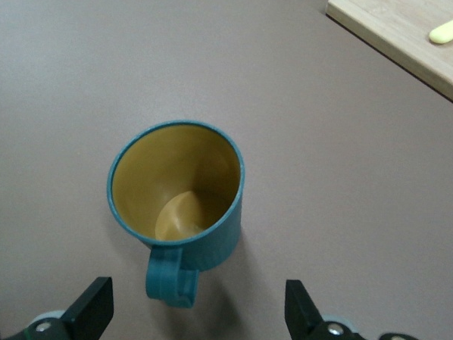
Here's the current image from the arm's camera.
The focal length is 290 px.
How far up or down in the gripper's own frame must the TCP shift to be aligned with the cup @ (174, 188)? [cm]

5.1 cm up

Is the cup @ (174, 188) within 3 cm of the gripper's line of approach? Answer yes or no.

No

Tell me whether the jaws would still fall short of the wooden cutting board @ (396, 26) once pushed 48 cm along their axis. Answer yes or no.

No

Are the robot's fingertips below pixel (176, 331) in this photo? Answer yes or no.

No

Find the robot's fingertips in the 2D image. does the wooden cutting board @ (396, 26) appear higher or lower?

Higher

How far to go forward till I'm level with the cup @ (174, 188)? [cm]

9.7 cm

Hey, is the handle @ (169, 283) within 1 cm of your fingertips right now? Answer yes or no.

No

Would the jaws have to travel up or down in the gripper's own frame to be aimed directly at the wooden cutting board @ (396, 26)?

Up

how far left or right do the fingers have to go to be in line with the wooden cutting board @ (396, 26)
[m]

0.219 m to the right

